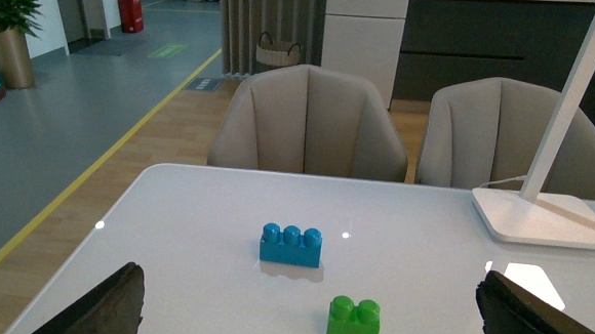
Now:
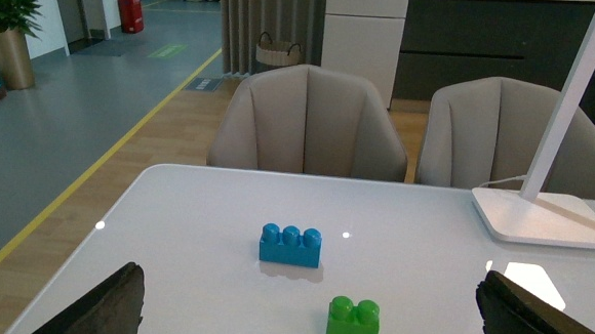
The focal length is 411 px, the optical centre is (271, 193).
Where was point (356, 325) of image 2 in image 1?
[357, 324]
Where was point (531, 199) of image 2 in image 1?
[532, 199]
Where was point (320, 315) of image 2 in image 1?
[321, 314]
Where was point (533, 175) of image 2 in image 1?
[534, 176]
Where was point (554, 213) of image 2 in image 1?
[554, 214]
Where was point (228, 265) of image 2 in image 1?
[228, 265]
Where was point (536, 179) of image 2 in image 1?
[536, 180]
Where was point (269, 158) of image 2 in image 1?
[269, 158]
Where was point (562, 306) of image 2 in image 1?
[562, 306]
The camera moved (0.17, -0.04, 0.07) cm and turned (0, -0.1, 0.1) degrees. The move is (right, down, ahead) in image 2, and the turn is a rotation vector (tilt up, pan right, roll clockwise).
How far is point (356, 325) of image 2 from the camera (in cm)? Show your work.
Same point in image 1: (357, 324)
Lens distortion: small
Without the rotation = (357, 324) rotated by (0, 0.1, -0.1) degrees = (358, 324)
Disparity in x = 358 − 356 = 2 px, too small to triangulate
Depth by eye ≈ 49.8 cm
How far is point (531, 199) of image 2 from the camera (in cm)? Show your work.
Same point in image 1: (532, 199)
Lens distortion: small
Without the rotation = (532, 199) rotated by (0, 0.1, -0.1) degrees = (533, 199)
Disparity in x = 533 − 531 = 2 px, too small to triangulate
Depth by eye ≈ 81.1 cm
